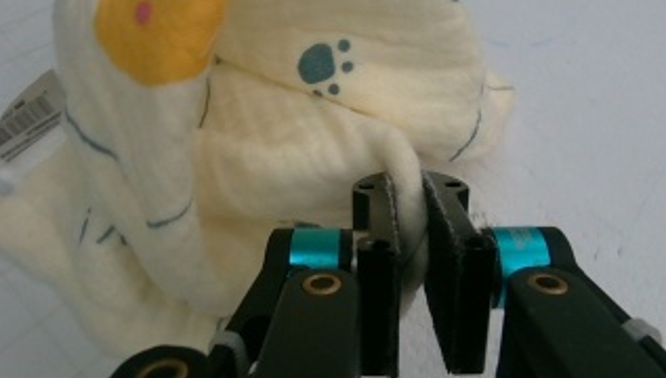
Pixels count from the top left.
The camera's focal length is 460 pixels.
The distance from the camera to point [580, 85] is 0.203m.
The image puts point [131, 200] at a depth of 0.107m.
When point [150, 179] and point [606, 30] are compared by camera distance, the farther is point [606, 30].
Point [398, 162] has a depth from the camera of 0.116m.
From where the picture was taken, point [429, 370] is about 0.130m away.
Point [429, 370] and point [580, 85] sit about 0.150m from each other.
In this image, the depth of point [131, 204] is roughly 0.107m.
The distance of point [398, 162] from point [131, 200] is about 0.064m.
